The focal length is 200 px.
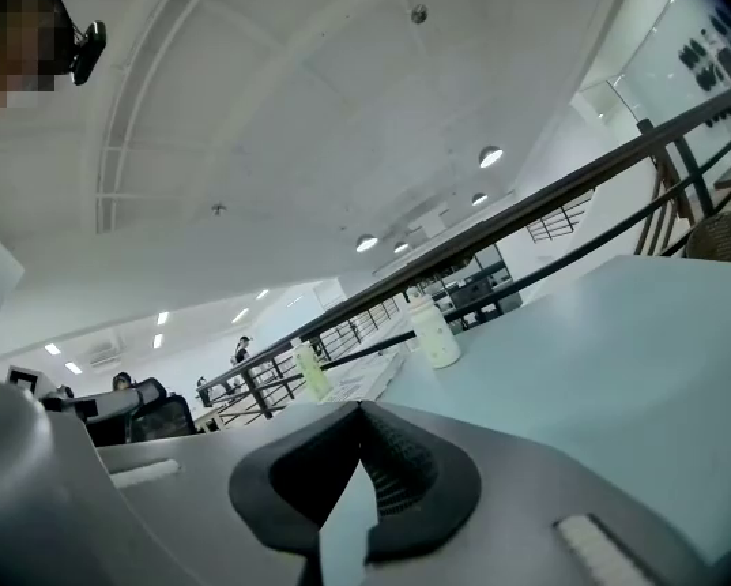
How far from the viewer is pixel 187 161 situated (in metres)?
1.873

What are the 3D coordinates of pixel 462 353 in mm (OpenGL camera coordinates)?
(241, -149, -475)

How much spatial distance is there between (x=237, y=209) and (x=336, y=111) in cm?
227.4

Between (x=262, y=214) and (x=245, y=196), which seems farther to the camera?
(x=262, y=214)

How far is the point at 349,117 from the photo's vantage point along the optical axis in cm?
269.3

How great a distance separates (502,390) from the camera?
0.886 feet

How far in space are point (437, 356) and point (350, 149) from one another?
4.026 metres

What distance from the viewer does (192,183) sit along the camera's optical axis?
2172mm

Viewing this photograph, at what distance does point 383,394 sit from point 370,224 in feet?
19.829

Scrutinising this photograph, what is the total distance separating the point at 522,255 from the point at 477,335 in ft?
25.926

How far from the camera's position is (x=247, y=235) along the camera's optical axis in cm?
355.1

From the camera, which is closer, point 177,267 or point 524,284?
point 524,284

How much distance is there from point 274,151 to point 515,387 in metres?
3.645

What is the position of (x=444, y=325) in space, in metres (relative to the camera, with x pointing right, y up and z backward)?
(0.183, -0.073, -0.458)

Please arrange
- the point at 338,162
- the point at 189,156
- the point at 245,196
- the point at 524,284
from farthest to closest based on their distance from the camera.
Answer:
1. the point at 338,162
2. the point at 245,196
3. the point at 189,156
4. the point at 524,284

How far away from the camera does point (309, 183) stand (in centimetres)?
363.0

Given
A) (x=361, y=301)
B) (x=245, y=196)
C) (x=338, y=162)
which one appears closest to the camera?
(x=361, y=301)

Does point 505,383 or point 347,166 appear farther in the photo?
point 347,166

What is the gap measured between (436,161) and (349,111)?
2902mm

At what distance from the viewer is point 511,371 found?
301 mm

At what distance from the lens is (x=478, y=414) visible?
252 mm

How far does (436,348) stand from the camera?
0.450m

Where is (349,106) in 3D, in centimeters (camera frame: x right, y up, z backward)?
(-22.5, 280.4, -250.8)
